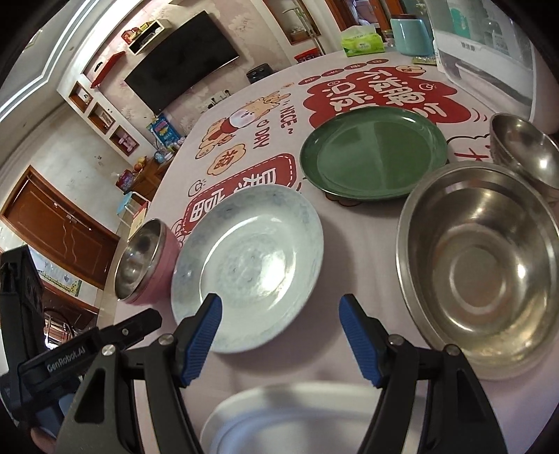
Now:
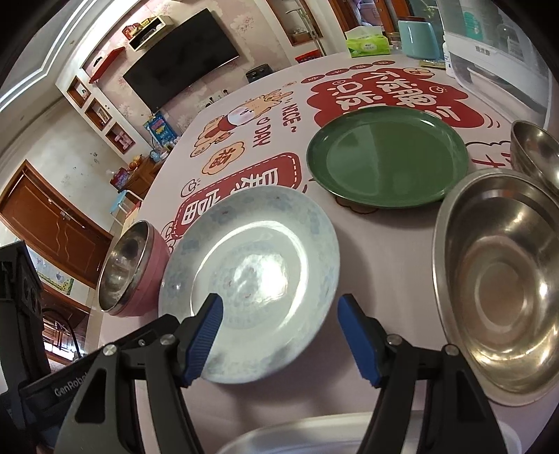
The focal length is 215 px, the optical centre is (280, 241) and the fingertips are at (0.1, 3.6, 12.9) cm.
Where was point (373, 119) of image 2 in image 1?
[361, 120]
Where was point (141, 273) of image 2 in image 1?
[155, 264]
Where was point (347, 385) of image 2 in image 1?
[335, 356]
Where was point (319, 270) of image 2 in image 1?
[309, 255]
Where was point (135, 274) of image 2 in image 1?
[149, 266]
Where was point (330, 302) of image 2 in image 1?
[315, 280]
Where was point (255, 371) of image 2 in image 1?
[254, 339]
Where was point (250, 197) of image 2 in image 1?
[251, 195]
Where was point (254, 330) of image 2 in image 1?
[254, 308]
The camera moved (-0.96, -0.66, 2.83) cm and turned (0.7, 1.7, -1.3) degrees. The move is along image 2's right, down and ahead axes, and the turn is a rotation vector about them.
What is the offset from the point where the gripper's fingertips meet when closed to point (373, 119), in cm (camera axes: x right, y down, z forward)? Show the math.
In image 1: (361, 120)
Lens distortion: too large to triangulate
Estimated depth ≈ 22.1 cm
Right of the camera ≈ 11.7 cm
Down from the camera ≈ -15.4 cm
From the fingertips = (right, down, depth) − fingertips = (11.7, -15.4, 22.1) − (0.1, 3.6, 12.9) = (11.6, -19.0, 9.2) cm
Between the fingers? no
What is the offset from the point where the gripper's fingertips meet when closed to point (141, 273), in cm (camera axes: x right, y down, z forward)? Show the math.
In image 1: (155, 264)
Lens distortion: too large to triangulate
Estimated depth ≈ 17.2 cm
Right of the camera ≈ -13.3 cm
Down from the camera ≈ 3.1 cm
From the fingertips = (right, down, depth) − fingertips = (-13.3, 3.1, 17.2) − (0.1, 3.6, 12.9) = (-13.4, -0.5, 4.3) cm
Between the fingers? no
